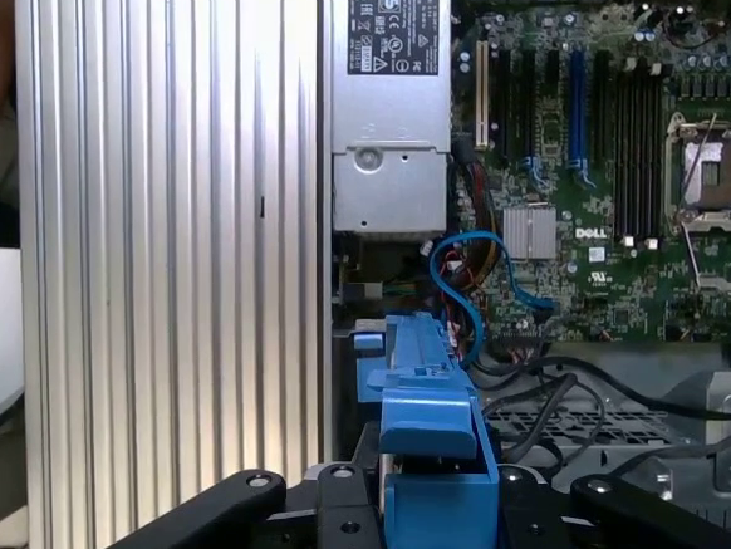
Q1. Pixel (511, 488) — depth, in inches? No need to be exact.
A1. 4 inches

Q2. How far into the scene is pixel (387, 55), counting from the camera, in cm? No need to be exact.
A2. 27 centimetres

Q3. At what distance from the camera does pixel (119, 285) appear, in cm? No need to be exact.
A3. 44 centimetres

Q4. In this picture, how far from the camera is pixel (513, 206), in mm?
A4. 415 millimetres

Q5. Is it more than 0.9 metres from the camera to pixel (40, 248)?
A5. No

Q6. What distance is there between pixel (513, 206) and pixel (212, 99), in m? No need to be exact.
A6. 0.28 metres

